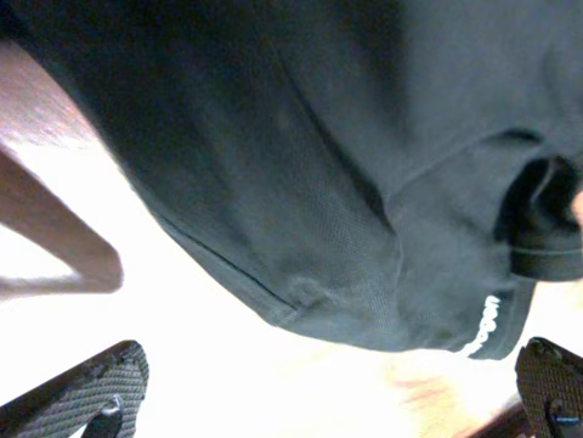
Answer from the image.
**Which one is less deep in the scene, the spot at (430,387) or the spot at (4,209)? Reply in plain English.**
When the spot at (430,387) and the spot at (4,209) are compared by distance to the camera, the closer is the spot at (4,209).

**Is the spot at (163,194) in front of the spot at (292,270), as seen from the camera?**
Yes

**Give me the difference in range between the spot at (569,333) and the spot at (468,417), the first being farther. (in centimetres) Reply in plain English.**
Along the depth axis, the spot at (569,333) lies beyond the spot at (468,417) by 6.6 centimeters.

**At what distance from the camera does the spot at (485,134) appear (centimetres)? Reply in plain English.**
In this image, the depth of the spot at (485,134) is roughly 15.9 centimeters.

